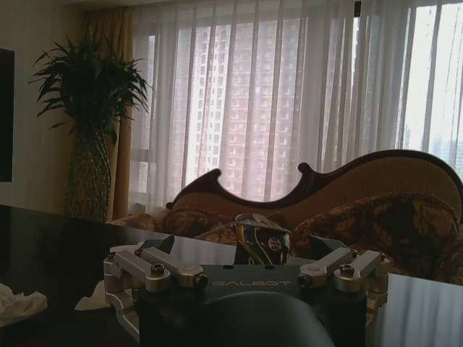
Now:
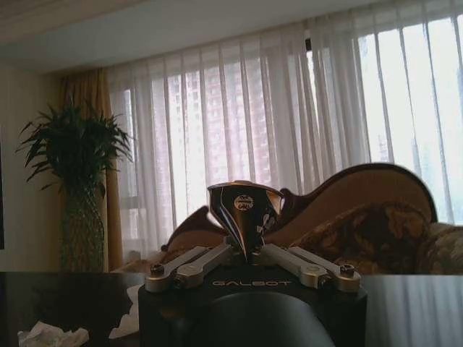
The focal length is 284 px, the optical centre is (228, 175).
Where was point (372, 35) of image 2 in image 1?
[435, 6]
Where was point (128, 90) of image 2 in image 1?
[153, 36]
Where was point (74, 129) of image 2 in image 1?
[90, 67]
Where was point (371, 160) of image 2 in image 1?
[403, 147]
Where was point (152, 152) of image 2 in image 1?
[169, 106]
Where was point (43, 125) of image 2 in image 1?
[58, 58]
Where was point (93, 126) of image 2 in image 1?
[111, 67]
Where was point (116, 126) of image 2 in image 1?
[135, 71]
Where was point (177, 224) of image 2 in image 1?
[186, 184]
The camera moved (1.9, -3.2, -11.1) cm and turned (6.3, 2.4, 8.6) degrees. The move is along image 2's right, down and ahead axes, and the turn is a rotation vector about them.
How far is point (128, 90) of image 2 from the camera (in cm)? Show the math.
Match in image 1: (153, 36)
Lens distortion: small
Without the rotation = (153, 36) rotated by (-6.3, -2.4, -8.6) degrees = (127, 84)
Disparity in y = 84 - 90 = -6 px, too small to triangulate
Depth by eye ≈ 286.1 cm
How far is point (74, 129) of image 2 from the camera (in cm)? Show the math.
Match in image 1: (90, 67)
Lens distortion: small
Without the rotation = (90, 67) rotated by (-6.3, -2.4, -8.6) degrees = (67, 122)
Disparity in x = 67 - 74 = -7 px, too small to triangulate
Depth by eye ≈ 192.4 cm
